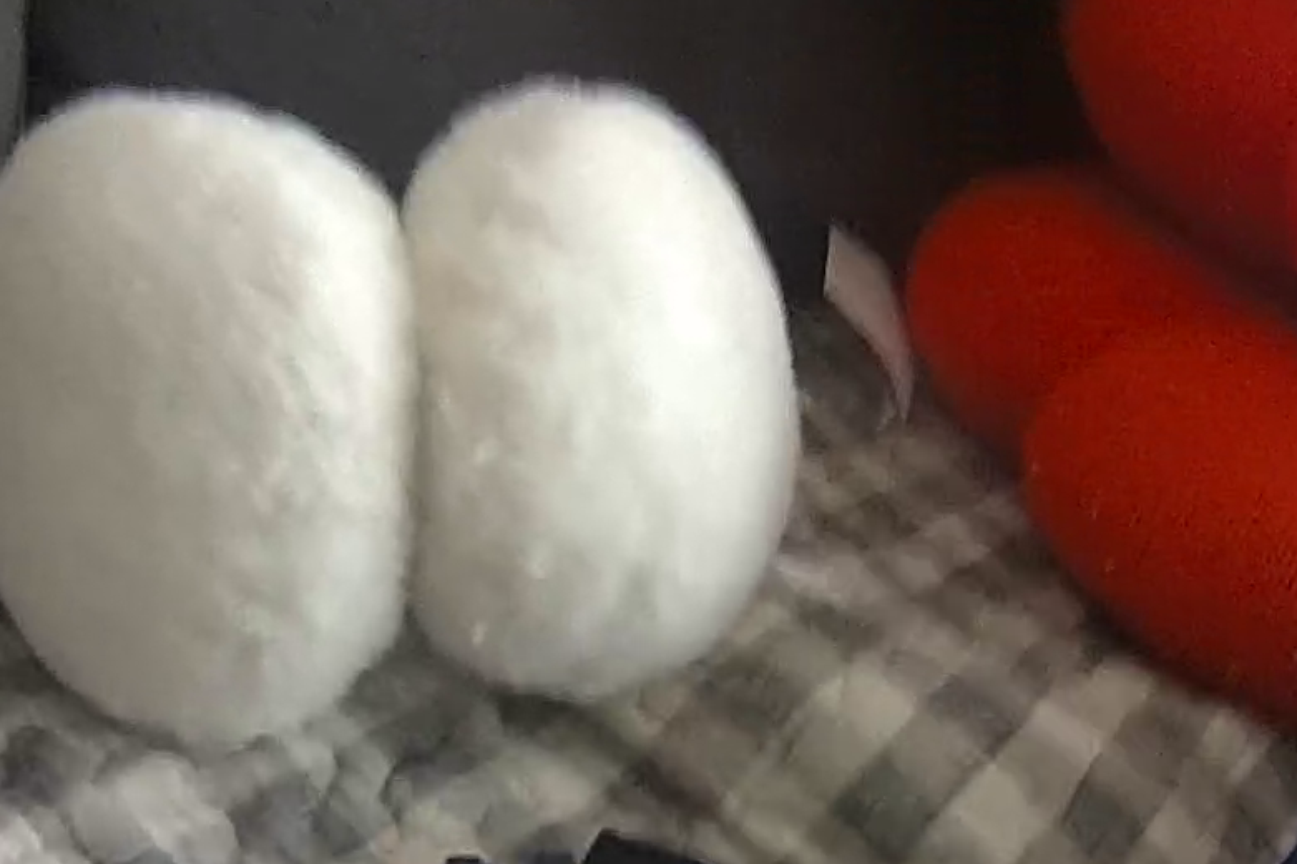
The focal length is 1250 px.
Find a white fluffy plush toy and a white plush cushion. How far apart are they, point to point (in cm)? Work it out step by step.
White fluffy plush toy: pixel (236, 409), depth: about 17.8 cm
White plush cushion: pixel (605, 454), depth: about 19.0 cm
Difference in the image plane: about 5.5 cm
Depth difference = 19.0 - 17.8 = 1.2 cm
Total distance = sqrt(difference in the image plane^2 + depth difference^2) = sqrt(5.5^2 + 1.2^2) = 5.6 cm
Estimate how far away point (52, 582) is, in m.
0.201
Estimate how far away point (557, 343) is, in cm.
18.5
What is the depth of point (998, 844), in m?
0.225
